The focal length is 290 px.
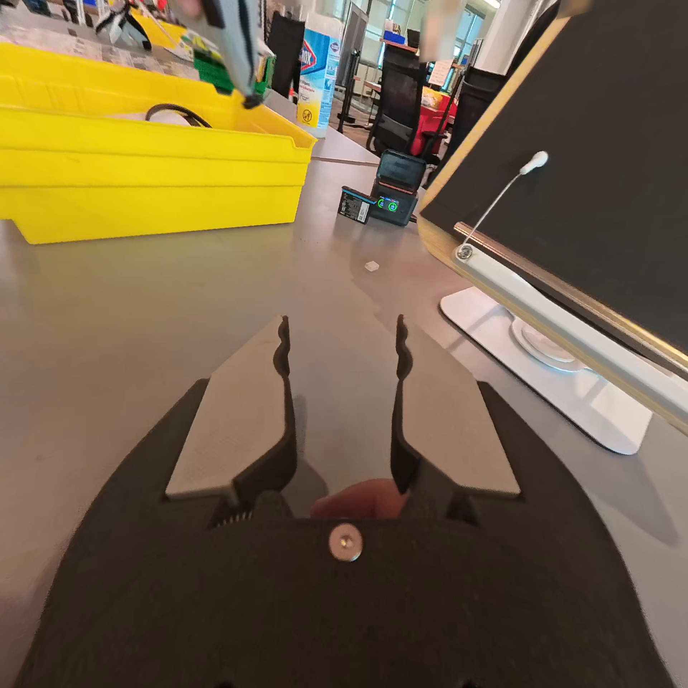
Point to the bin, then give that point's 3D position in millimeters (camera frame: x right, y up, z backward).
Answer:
(156, 178), at (-170, 150, -262)

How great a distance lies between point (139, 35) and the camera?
3.327 ft

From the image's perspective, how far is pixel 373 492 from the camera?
0.581ft

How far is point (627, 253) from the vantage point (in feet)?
0.649

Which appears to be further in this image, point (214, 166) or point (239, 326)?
point (214, 166)

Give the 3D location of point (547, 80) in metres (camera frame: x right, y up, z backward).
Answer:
(0.162, 0.209, -0.229)

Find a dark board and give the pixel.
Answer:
(595, 130)

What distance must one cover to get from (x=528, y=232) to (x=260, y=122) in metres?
0.371

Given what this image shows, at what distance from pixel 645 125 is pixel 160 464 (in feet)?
1.094

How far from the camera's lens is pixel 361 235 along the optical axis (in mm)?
429

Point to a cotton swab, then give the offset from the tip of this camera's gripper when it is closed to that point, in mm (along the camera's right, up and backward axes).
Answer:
[536, 162], offset (148, 125, -68)

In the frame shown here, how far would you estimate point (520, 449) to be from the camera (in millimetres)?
71

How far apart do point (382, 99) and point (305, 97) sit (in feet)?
6.913

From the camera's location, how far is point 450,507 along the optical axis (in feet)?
0.213

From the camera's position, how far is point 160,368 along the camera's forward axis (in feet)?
0.660

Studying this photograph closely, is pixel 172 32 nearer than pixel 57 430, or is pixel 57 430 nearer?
pixel 57 430

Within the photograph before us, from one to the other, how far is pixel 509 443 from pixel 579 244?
215mm

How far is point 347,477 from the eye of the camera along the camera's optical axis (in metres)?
0.181

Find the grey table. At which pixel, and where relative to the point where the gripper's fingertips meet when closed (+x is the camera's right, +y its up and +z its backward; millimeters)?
[149,316], offset (-154, 8, -76)

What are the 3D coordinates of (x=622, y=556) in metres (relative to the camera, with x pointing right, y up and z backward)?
(0.183, -0.139, -0.189)

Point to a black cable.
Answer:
(191,115)

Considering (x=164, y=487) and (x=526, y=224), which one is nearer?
(x=164, y=487)
